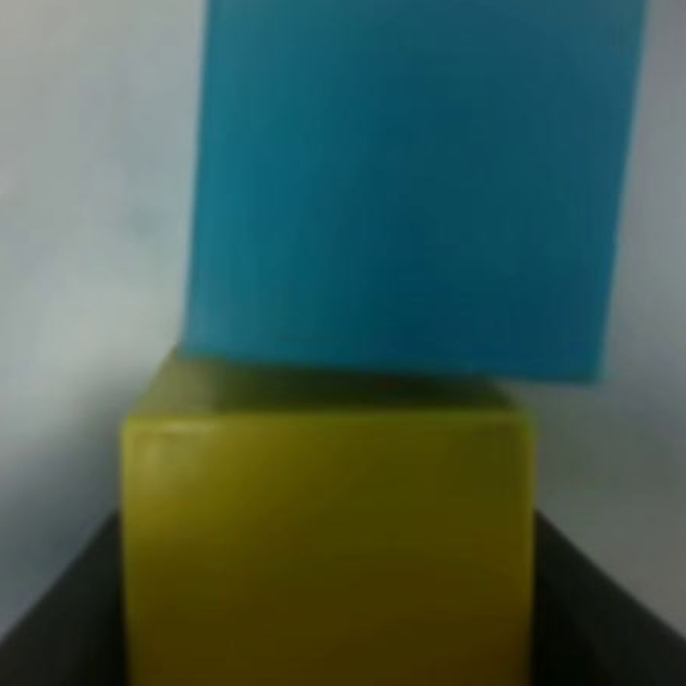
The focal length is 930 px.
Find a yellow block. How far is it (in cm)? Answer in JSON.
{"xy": [328, 540], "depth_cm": 9.8}
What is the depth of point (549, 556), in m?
0.112
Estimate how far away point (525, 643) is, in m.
0.100
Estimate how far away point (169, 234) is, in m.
0.129
